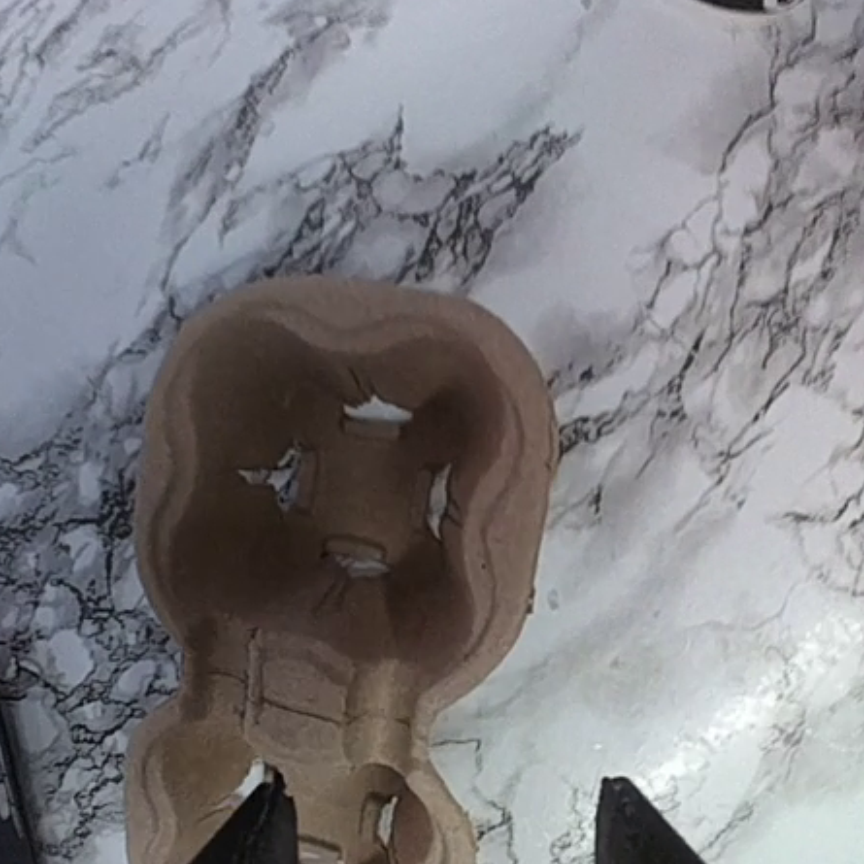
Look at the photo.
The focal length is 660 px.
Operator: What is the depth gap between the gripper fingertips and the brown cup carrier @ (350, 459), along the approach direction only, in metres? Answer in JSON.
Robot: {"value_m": 0.116}
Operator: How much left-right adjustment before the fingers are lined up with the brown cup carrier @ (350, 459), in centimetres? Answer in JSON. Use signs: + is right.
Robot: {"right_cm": -2.7}
